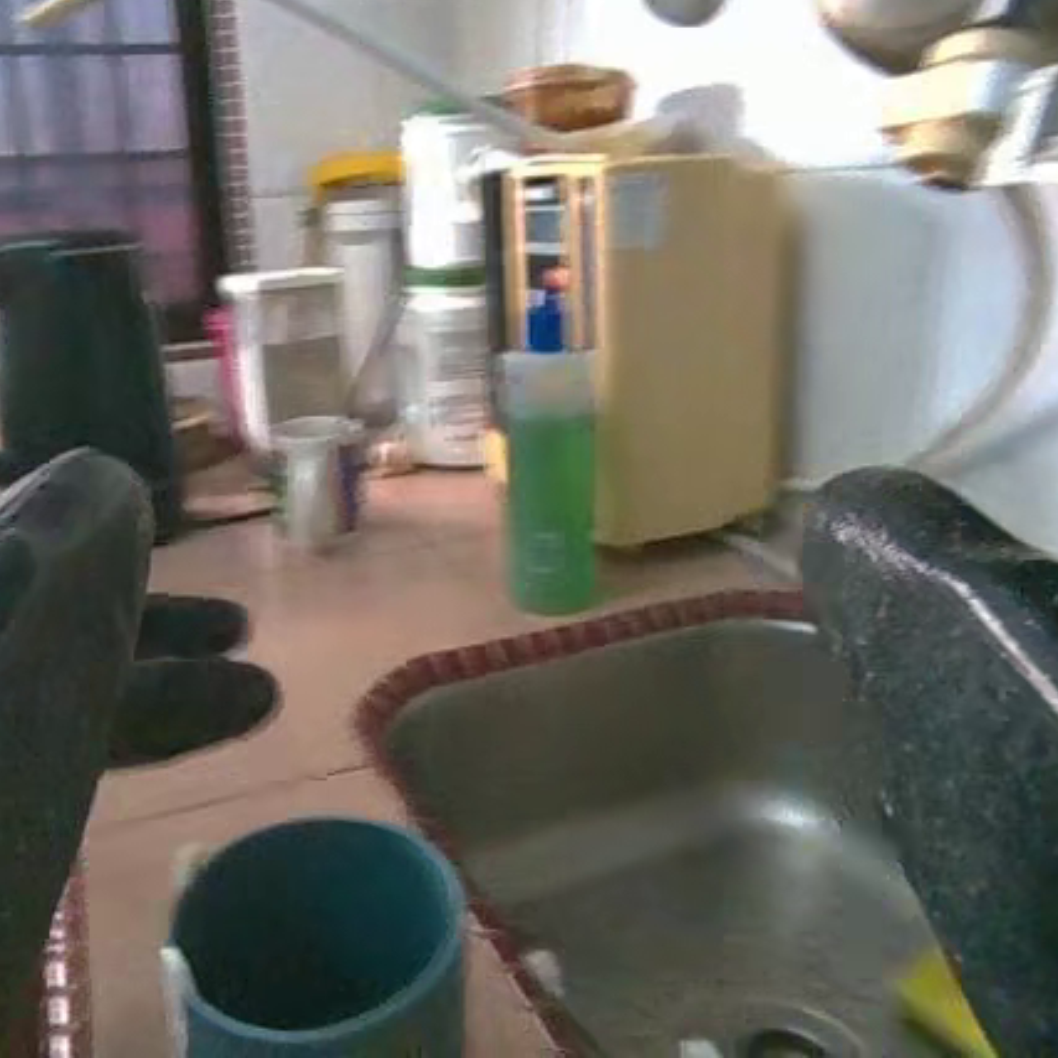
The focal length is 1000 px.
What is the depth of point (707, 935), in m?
0.591
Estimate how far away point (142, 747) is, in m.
0.268
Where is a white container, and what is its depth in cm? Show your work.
Location: (442, 333)
Edge pixels: (444, 288), (444, 467)
Size in the image = 467 - 288 = 179 px
True size ≈ 17.7 cm
Distance from the camera = focal length * true size / size in the image = 1000 * 17.7 / 179 = 98.9 cm
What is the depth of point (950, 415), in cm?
63.6
